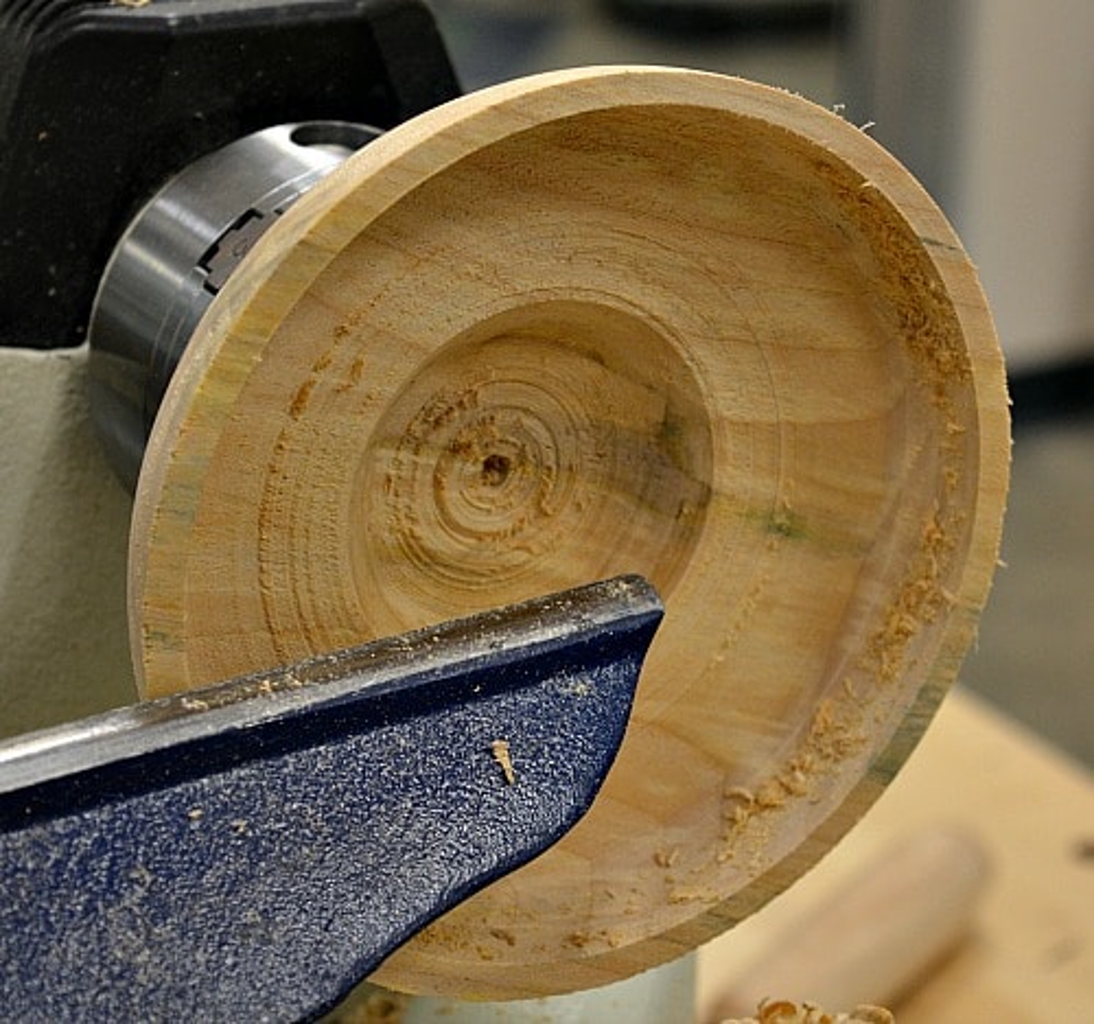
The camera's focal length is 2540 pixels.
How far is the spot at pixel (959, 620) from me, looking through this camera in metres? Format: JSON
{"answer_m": 0.533}
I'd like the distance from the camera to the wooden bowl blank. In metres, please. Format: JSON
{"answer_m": 0.539}
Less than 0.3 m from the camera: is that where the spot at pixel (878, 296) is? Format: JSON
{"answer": false}
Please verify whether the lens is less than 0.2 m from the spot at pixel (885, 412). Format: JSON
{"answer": false}
